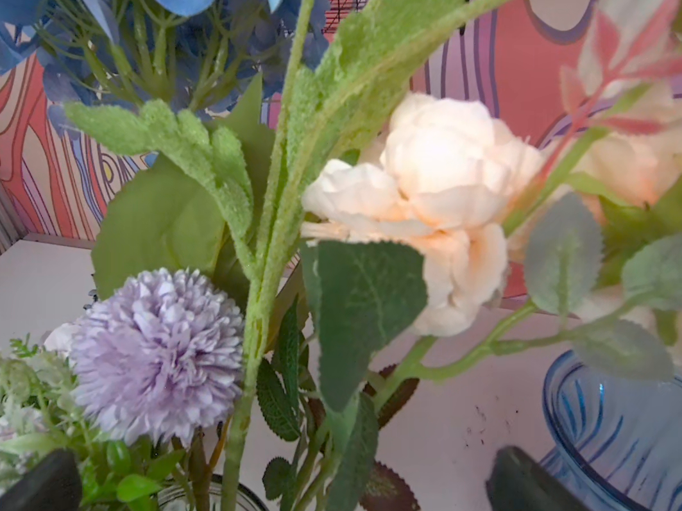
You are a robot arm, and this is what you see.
Query: Would the test x < width / 2 evaluate to true for the fluffy lilac pompom?
Result: yes
Query: Bucketing x into two bins where bin 0 is the left half, which does the fluffy lilac pompom fall in, column 0 or column 1?
Result: column 0
